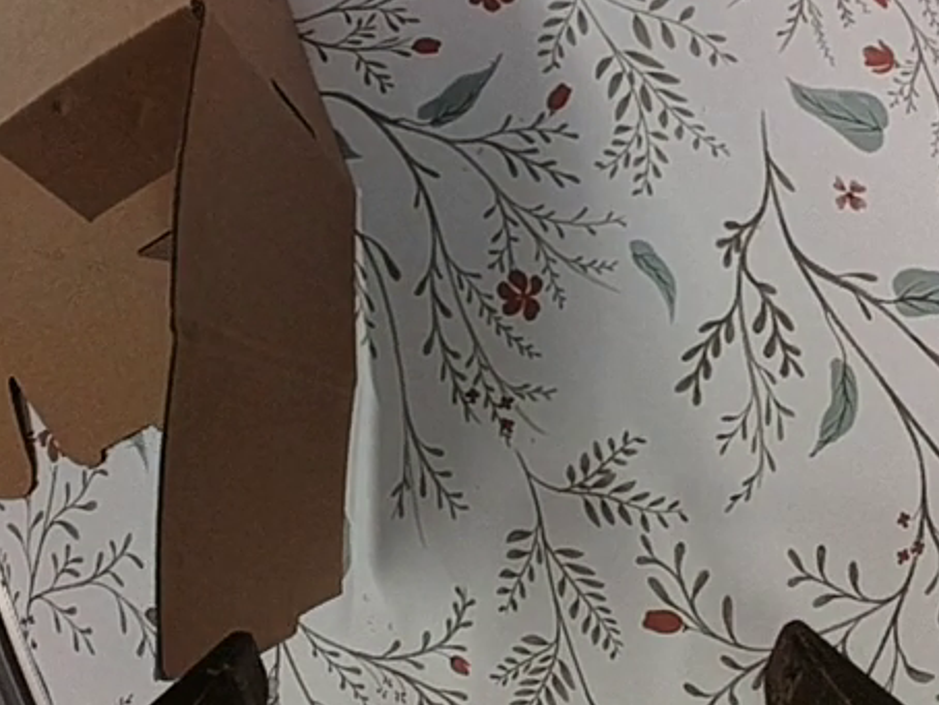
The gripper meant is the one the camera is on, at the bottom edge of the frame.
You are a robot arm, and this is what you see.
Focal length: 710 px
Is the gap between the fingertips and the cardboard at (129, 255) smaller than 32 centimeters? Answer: yep
